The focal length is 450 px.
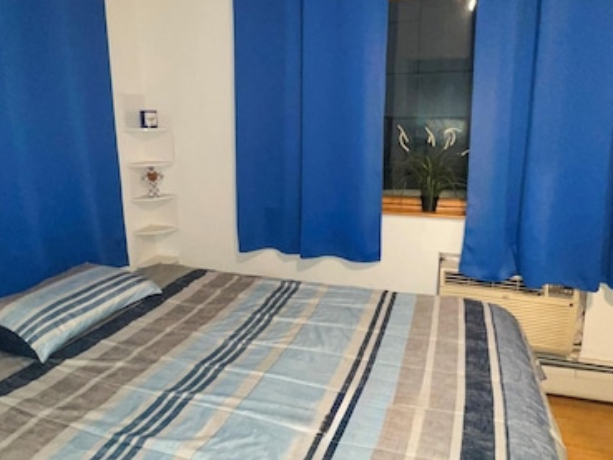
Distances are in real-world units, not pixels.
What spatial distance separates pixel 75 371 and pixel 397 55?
2.10 m

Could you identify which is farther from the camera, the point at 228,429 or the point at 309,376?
the point at 309,376

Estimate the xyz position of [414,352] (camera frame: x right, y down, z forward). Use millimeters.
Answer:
(386, 432, 1640)

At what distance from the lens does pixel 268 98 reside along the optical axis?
246 centimetres

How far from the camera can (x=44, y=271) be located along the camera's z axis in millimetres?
2051

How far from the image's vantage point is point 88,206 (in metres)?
2.28

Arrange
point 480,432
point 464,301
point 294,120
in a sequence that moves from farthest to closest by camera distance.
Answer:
1. point 294,120
2. point 464,301
3. point 480,432

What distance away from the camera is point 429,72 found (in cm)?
237

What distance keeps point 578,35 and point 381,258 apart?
1.41m

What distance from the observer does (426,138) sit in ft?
8.03

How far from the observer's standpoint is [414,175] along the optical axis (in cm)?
248

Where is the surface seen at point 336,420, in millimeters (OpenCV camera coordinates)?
(83, 528, 1293)

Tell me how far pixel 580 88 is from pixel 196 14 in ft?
6.83

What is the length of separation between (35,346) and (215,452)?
32.5 inches

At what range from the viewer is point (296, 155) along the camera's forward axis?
8.13 feet

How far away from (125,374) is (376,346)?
88cm

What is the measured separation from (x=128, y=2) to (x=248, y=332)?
2139mm

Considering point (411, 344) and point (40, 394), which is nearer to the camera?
point (40, 394)

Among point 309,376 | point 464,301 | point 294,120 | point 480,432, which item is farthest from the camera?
point 294,120

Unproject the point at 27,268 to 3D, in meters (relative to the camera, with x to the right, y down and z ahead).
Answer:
(-1.23, 0.16, 1.97)

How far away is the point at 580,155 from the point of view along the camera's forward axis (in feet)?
6.64

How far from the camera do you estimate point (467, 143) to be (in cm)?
236

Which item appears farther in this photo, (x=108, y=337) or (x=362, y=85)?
(x=362, y=85)
